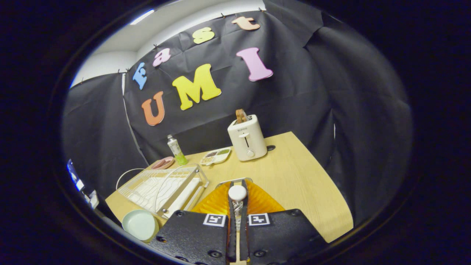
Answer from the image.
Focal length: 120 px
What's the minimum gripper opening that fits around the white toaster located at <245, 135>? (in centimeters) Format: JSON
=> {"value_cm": 11.6}
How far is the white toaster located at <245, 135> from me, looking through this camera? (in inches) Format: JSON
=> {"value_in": 15.7}
